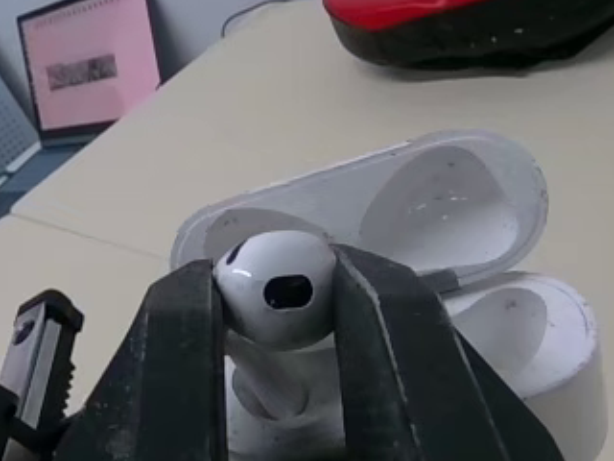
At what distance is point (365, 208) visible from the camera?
0.379 ft

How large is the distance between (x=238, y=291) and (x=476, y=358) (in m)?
0.031

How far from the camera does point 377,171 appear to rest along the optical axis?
115mm

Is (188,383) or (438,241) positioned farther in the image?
(438,241)

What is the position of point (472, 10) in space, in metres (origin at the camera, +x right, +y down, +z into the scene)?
(0.123, -0.165, 0.566)

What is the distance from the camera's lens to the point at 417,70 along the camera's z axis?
65.1cm

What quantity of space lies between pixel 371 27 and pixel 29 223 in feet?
1.247

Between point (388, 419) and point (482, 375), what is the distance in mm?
10

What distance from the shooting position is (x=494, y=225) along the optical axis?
11.5cm

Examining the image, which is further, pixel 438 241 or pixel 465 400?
pixel 438 241

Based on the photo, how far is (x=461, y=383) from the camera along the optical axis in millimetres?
71

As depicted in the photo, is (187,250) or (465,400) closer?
(465,400)

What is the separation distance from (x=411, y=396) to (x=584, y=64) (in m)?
0.540

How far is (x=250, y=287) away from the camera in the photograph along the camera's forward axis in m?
0.094

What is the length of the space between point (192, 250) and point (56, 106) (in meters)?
1.193

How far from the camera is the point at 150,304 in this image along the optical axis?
80 mm

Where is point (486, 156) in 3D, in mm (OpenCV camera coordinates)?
(27, -11, 115)

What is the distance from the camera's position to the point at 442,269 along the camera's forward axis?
0.114 metres

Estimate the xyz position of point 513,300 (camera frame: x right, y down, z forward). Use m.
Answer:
(0.030, 0.010, 0.116)

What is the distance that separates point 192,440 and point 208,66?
820 millimetres

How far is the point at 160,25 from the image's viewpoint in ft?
3.503
